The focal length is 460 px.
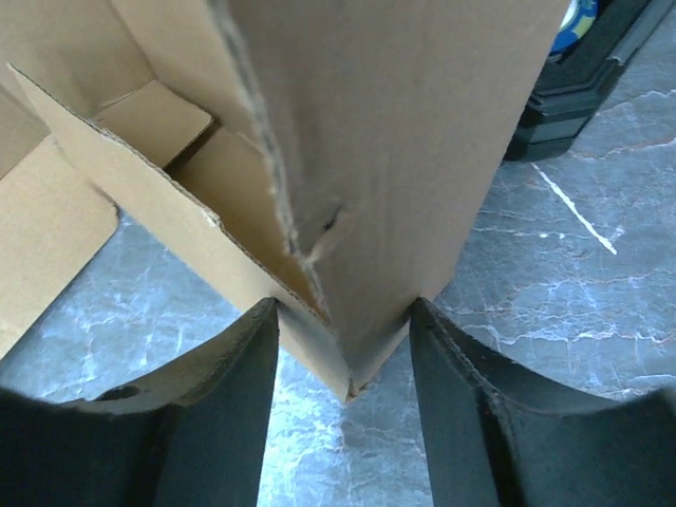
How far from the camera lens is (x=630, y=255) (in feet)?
0.580

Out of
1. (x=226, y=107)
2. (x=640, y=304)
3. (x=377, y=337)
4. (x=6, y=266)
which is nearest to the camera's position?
(x=377, y=337)

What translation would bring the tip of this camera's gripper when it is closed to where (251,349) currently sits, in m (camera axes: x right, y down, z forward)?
(-0.022, 0.005, -0.045)

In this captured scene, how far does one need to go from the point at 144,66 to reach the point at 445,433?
0.709 ft

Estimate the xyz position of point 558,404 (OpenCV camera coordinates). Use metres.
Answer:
(0.032, 0.022, 0.064)

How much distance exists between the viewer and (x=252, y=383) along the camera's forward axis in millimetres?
105

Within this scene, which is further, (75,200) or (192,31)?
(75,200)

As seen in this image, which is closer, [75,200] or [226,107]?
[226,107]

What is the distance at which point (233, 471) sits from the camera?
8.9cm

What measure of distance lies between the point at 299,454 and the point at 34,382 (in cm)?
12.9

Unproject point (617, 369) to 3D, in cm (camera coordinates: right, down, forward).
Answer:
(10.5, 4.4, 16.8)

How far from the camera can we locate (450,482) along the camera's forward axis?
89 millimetres

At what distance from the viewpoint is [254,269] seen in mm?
135

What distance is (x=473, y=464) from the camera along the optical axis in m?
0.073

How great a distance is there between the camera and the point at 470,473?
0.075 meters

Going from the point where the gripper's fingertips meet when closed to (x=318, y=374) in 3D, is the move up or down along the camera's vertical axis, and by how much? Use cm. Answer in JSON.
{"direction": "down", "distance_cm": 2.9}

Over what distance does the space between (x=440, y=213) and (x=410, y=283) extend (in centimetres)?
2.6

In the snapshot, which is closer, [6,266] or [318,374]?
[318,374]

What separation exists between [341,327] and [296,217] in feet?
0.164

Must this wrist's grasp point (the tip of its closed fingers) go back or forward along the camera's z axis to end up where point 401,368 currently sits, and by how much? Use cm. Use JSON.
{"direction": "forward", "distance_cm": 3.3}

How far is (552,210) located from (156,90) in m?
0.194

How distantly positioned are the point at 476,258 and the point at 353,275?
106 millimetres

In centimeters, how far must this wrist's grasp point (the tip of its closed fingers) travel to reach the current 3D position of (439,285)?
4.0

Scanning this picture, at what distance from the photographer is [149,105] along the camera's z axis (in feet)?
0.740

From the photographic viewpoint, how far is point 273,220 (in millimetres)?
202

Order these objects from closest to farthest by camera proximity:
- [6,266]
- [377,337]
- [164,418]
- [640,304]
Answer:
[164,418]
[377,337]
[640,304]
[6,266]

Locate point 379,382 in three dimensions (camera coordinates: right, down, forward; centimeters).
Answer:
(1.7, 5.2, 18.3)
